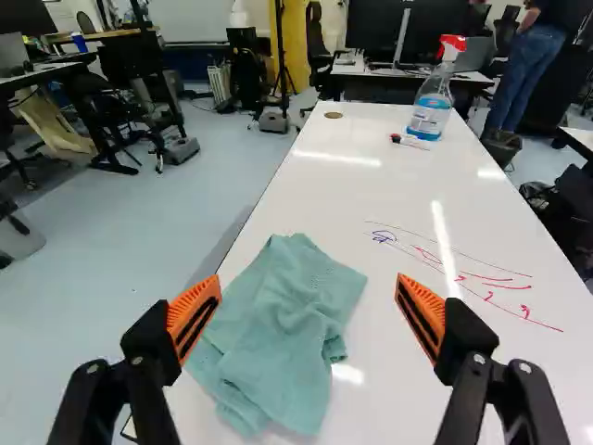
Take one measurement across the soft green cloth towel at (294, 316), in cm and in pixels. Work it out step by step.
Actual size ≈ 23.2 cm
Edges: (235, 428), (327, 256)
Apparent size = √((327 − 235)² + (428 − 256)²) = 195 px
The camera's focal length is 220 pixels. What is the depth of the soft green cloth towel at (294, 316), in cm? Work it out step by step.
Distance = focal length × actual size ÷ apparent size = 220 × 23.2 ÷ 195 = 26.2 cm
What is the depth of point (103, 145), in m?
2.050
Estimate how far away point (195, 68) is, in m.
4.266
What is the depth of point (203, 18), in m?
3.615
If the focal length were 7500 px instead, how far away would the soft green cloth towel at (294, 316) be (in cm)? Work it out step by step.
Distance = focal length × actual size ÷ apparent size = 7500 × 23.2 ÷ 195 = 892.3 cm
